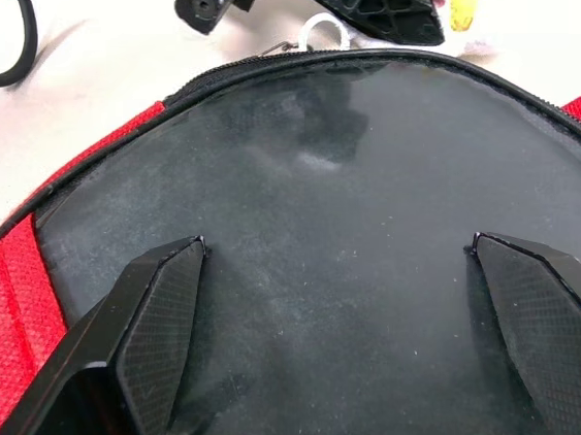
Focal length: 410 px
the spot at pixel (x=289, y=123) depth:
12 cm
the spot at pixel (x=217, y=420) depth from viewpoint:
8 cm
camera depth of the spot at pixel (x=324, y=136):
12 cm
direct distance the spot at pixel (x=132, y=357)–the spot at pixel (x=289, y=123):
8 cm
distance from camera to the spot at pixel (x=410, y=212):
11 cm
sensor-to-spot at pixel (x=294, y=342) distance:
9 cm
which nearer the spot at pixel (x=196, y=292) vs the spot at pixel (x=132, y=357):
the spot at pixel (x=132, y=357)
